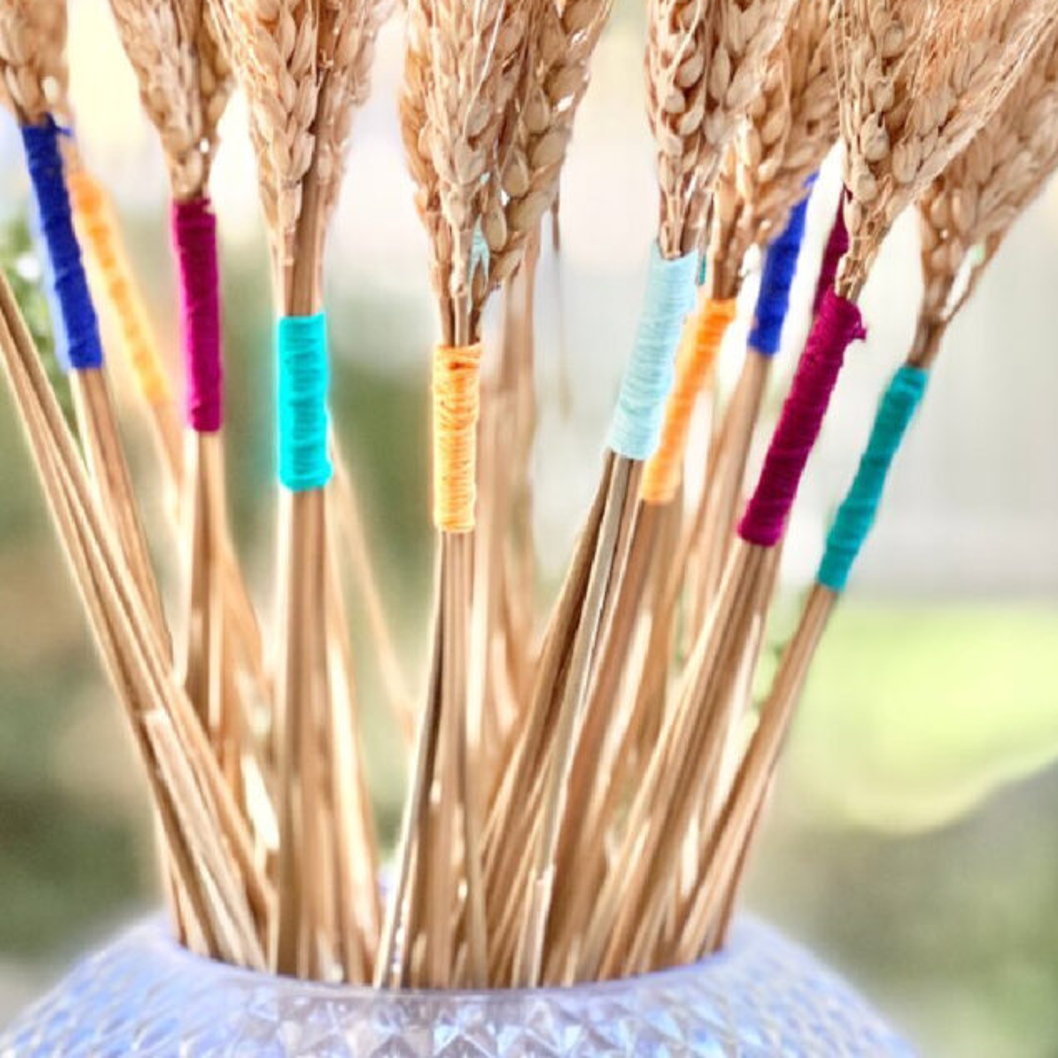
**At what distance from the camera does the dried wheat stalk seen at column 955, row 279 appear, in inches? Answer in JSON.**
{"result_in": 20.1}

**Compute the depth of the yellow thread wrap seen at column 117, row 284 in camera coordinates. In inches, please. Answer in JSON.**
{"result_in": 21.1}

**what is distance of the blue thread wrap seen at column 60, row 249 to the camera
In inches, please. Answer in JSON.**
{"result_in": 19.7}

**distance from camera to the purple thread wrap seen at column 800, row 420, in inches? Answer in JSON.**
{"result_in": 18.9}

